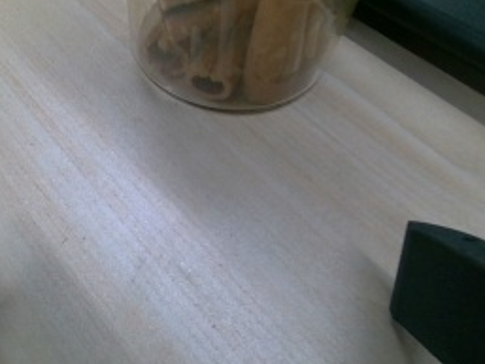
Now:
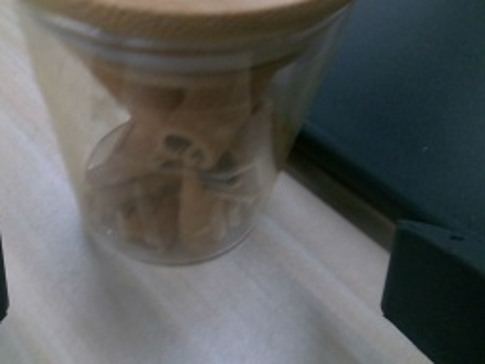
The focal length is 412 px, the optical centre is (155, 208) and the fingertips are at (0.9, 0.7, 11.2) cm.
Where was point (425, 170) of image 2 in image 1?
out of view
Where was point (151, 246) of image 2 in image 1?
[218, 86]
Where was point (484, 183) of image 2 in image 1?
out of view
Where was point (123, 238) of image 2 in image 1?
[188, 80]
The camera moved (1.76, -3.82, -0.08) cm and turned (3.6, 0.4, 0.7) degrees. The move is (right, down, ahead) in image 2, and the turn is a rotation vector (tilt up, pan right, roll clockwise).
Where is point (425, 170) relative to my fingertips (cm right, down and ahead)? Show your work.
Match in image 1: out of view, so can't triangulate
Depth by eye: about 13.2 cm
Right of the camera = (x - centre x) * depth / focal length = (425 - 155) * 13.2 / 412 = 8.7 cm
Down from the camera = (y - centre y) * depth / focal length = (170 - 208) * 13.2 / 412 = -1.2 cm
Offset = (right, down, depth) - fingertips = (8.7, -1.2, 13.2) - (0.9, 0.7, 11.2) = (7.8, -1.9, 2.0) cm
Between the fingers? no
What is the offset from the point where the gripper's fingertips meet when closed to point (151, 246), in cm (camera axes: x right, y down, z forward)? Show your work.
Match in image 1: (218, 86)
Lens distortion: small
Corrected for the turn = (218, 86) rotated by (-3.6, -0.4, -0.7) degrees = (213, 113)
Shift in y = 113 - 246 = -133 px
Pixels from centre = 113 - 208 = -95 px
Depth = (focal length * move down - pixels from centre * move ahead) / shift = (412 * (-3.82) - (-95) * (-0.08)) / (-133) = (-1573.84 - 7.6) / (-133) = -1581.44 / (-133) = 11.9 cm
Right of the camera = (x - centre x) * depth / focal length = (151 - 155) * 11.9 / 412 = -0.1 cm
Down from the camera = (y - centre y) * depth / focal length = (246 - 208) * 11.9 / 412 = 1.1 cm
Offset = (right, down, depth) - fingertips = (-0.1, 1.1, 11.9) - (0.9, 0.7, 11.2) = (-1.0, 0.4, 0.7) cm
Between the fingers? maybe
